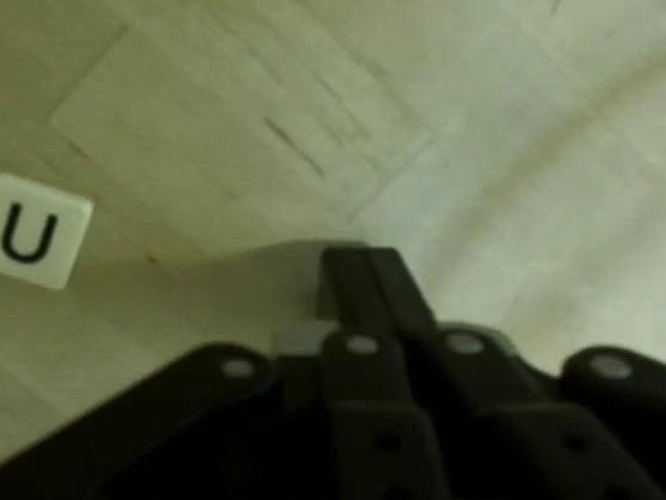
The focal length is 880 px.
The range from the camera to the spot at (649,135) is 17.8 centimetres.
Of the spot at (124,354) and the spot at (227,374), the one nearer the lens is the spot at (227,374).
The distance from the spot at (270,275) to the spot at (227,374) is 6.0 centimetres.
